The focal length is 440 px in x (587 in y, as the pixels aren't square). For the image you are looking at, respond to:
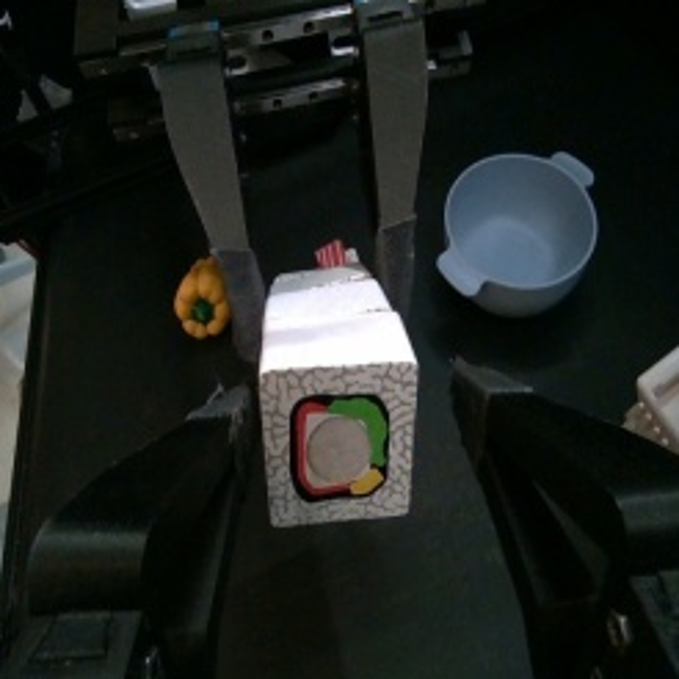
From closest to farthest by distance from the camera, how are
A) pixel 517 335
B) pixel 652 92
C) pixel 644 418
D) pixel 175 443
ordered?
pixel 175 443
pixel 644 418
pixel 517 335
pixel 652 92

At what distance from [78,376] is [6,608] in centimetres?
15.0

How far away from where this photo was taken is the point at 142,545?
70 mm

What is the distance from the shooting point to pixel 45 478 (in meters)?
0.357

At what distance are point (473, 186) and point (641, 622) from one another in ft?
1.127

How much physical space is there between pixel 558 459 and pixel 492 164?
1.071 feet

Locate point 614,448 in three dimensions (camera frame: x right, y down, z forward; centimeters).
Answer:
(5.5, 1.6, 8.6)

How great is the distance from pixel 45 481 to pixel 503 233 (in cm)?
42.4

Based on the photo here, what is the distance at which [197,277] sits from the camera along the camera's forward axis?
37.7 centimetres

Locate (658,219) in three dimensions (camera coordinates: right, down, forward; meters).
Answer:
(0.286, -0.081, 0.386)

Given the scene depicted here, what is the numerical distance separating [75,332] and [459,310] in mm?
371

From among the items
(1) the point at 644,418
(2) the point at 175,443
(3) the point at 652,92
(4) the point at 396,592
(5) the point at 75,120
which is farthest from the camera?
(5) the point at 75,120

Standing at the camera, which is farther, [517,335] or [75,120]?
[75,120]

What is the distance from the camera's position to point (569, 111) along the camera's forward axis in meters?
0.466

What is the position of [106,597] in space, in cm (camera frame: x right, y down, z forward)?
(-3.8, 3.1, 6.9)

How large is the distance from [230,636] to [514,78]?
51.8 cm

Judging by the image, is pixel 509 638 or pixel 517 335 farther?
pixel 517 335

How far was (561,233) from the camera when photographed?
35.9cm

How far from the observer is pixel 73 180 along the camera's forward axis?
0.558 meters

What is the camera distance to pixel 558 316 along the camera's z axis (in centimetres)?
35.7

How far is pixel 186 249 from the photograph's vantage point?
459 millimetres

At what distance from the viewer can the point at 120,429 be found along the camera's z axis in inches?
14.52

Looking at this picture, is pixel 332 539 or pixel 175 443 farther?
pixel 332 539
